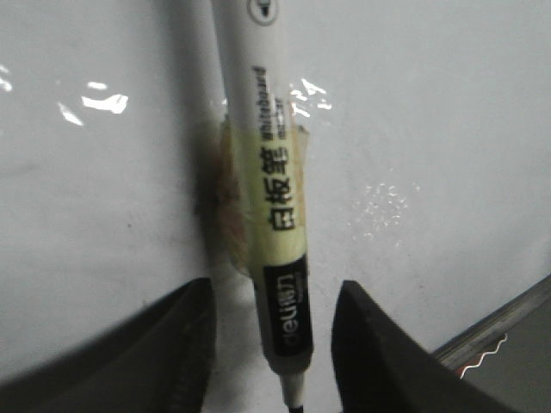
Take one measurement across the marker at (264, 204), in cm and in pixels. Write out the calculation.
Actual size ≈ 1.4 cm
Edge pixels: (242, 208), (302, 200)
Size in the image = √((302 - 242)² + (208 - 200)²) = 61 px
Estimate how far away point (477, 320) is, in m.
0.254
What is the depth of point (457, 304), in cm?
22.7
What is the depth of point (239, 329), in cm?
13.3
